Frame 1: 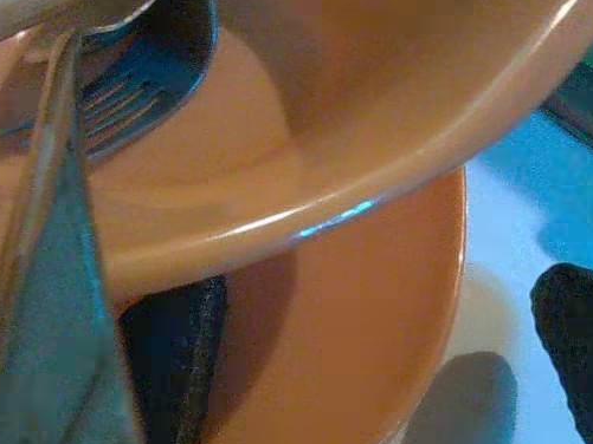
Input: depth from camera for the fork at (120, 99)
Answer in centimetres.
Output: ~9.7cm
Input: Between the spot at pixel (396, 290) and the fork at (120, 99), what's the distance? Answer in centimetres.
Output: ~6.6cm
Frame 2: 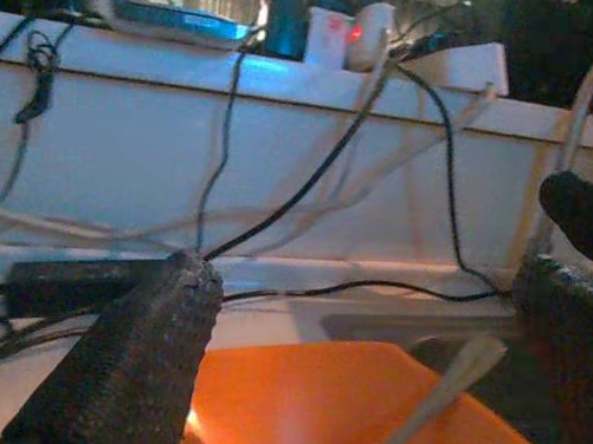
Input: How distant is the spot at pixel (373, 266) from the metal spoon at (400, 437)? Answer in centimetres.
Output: ~30.2cm
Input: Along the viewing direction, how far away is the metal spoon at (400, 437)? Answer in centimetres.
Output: ~23.1cm
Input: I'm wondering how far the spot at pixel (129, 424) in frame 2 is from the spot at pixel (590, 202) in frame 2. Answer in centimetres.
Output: ~17.4cm
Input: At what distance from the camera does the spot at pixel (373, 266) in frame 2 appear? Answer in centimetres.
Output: ~52.5cm
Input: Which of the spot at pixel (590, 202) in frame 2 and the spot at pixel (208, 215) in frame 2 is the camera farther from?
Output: the spot at pixel (208, 215) in frame 2
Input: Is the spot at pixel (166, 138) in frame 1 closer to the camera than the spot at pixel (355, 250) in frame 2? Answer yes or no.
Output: yes
